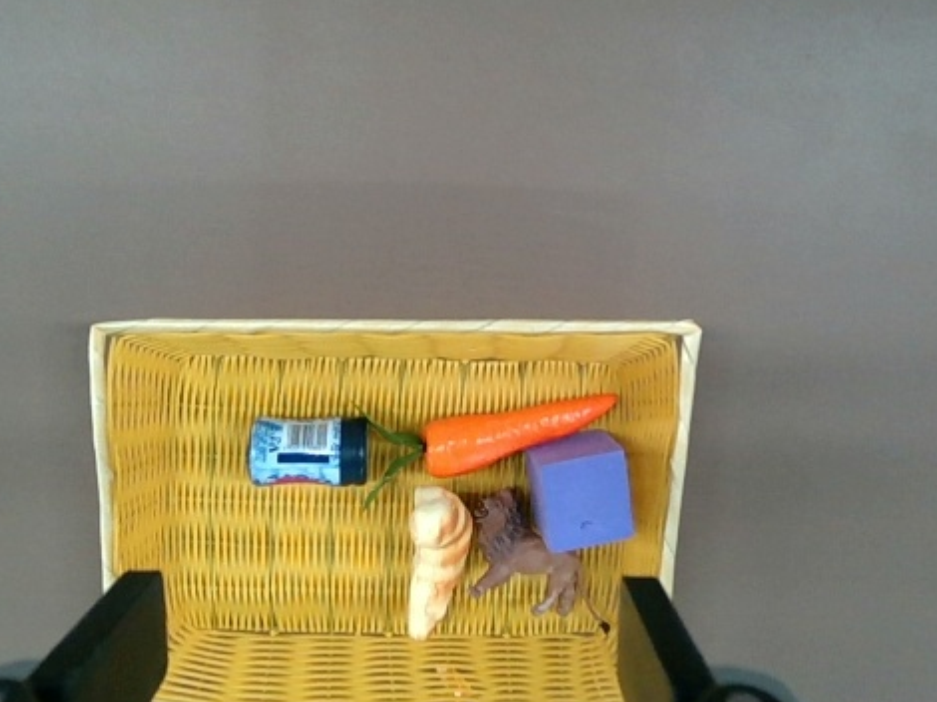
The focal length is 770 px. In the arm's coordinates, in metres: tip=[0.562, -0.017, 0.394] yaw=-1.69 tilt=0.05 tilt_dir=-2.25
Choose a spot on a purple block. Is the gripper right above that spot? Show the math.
Purple block: pixel (577, 473)
Where the gripper would land: (408, 333)
Error right in the picture ≈ 0.109 m
Error up in the picture ≈ -0.096 m
Picture right, in the arm's axes = (cos(yaw), sin(yaw)) = (cos(-1.69), sin(-1.69)) = (-0.119, -0.993)
Picture up, in the arm's axes = (-sin(yaw), cos(yaw)) = (0.993, -0.119)
Move = error right × picture right + error up × picture up = 0.109 × (-0.119, -0.993) + (-0.096) × (0.993, -0.119) = (-0.108, -0.097) m
New position = tip + move = (0.562, -0.017) + (-0.108, -0.097) = (0.454, -0.114) m
Distance to move = √((-0.108)² + (-0.097)²) = 0.145 m
Lined up (within 0.02 m)? 0.145 ≥ 0.02, so no
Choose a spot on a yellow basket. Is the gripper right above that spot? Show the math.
Yellow basket: pixel (290, 579)
Where the gripper would land: (408, 333)
Error right in the picture ≈ -0.094 m
Error up in the picture ≈ -0.195 m
Picture right, in the arm's axes = (cos(yaw), sin(yaw)) = (cos(-1.69), sin(-1.69)) = (-0.119, -0.993)
Picture up, in the arm's axes = (-sin(yaw), cos(yaw)) = (0.993, -0.119)
Move = error right × picture right + error up × picture up = -0.094 × (-0.119, -0.993) + (-0.195) × (0.993, -0.119) = (-0.182, 0.117) m
New position = tip + move = (0.562, -0.017) + (-0.182, 0.117) = (0.380, 0.100) m
Distance to move = √((-0.182)² + 0.117²) = 0.216 m
Lined up (within 0.02 m)? 0.216 ≥ 0.02, so no
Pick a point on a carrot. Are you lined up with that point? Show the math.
Carrot: pixel (461, 443)
Where the gripper would land: (408, 333)
Error right in the picture ≈ 0.034 m
Error up in the picture ≈ -0.082 m
Picture right, in the arm's axes = (cos(yaw), sin(yaw)) = (cos(-1.69), sin(-1.69)) = (-0.119, -0.993)
Picture up, in the arm's axes = (-sin(yaw), cos(yaw)) = (0.993, -0.119)
Move = error right × picture right + error up × picture up = 0.034 × (-0.119, -0.993) + (-0.082) × (0.993, -0.119) = (-0.085, -0.024) m
New position = tip + move = (0.562, -0.017) + (-0.085, -0.024) = (0.477, -0.041) m
Distance to move = √((-0.085)² + (-0.024)²) = 0.088 m
Lined up (within 0.02 m)? 0.088 ≥ 0.02, so no
